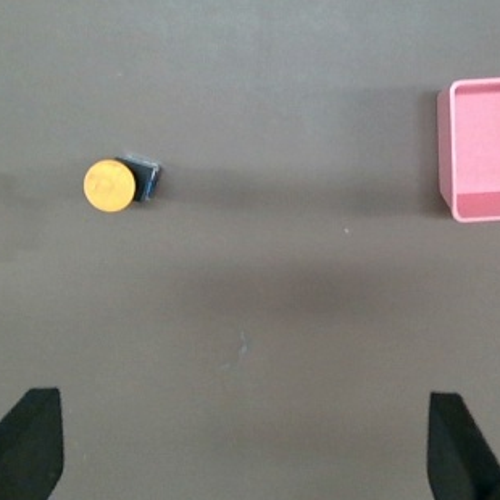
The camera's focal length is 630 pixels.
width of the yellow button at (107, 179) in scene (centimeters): 3.8
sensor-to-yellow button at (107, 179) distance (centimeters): 46.0
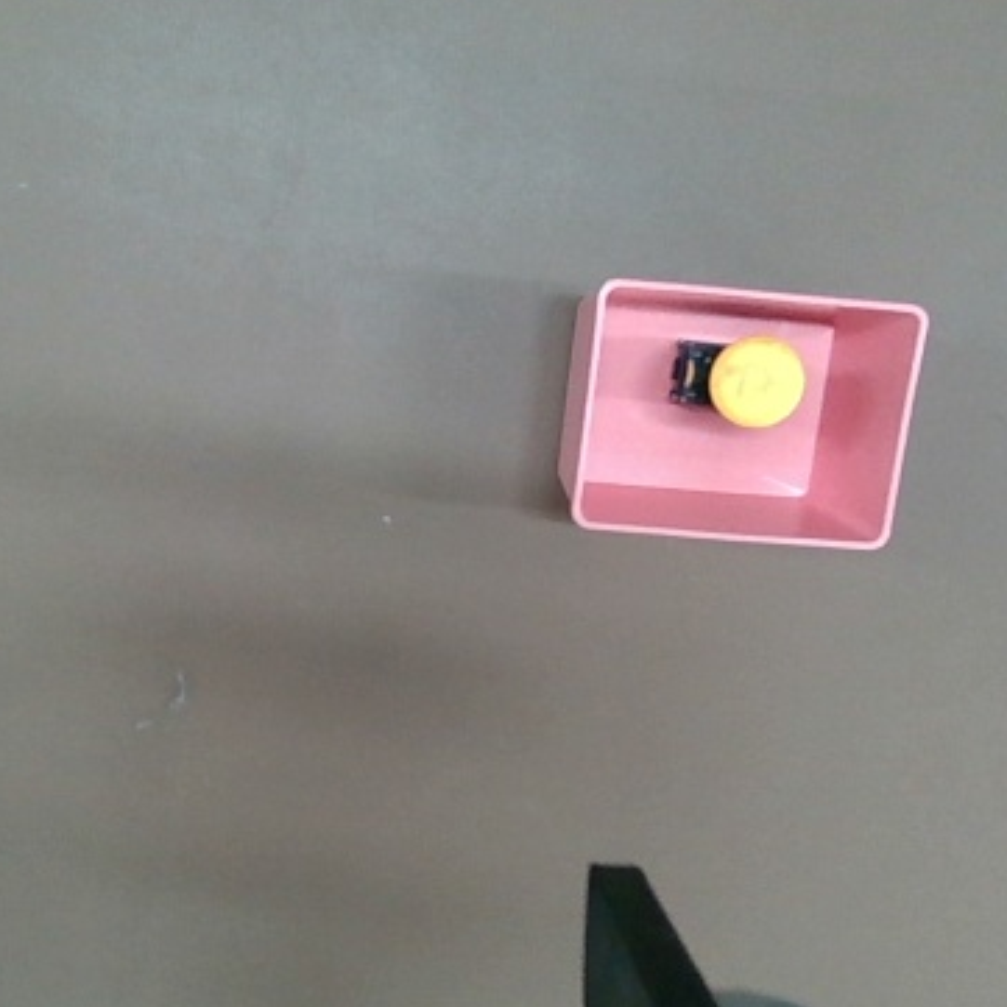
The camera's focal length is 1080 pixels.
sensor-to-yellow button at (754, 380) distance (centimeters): 45.3
